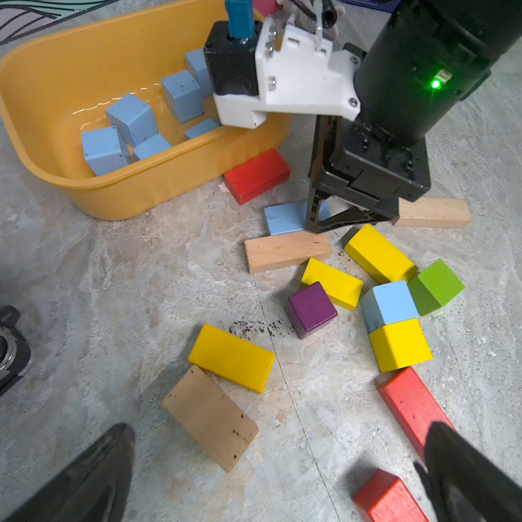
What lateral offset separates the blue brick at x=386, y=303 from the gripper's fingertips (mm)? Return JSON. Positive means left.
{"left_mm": -85}
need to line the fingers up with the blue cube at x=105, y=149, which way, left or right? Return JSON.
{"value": "left"}
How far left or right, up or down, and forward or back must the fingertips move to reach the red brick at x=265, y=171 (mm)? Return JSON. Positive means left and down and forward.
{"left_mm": 14, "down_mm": -36, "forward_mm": 234}
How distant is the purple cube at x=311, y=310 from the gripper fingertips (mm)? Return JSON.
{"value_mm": 131}
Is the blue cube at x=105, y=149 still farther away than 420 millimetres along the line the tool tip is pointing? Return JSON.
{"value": false}
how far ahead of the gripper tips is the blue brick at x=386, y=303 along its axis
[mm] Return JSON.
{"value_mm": 130}
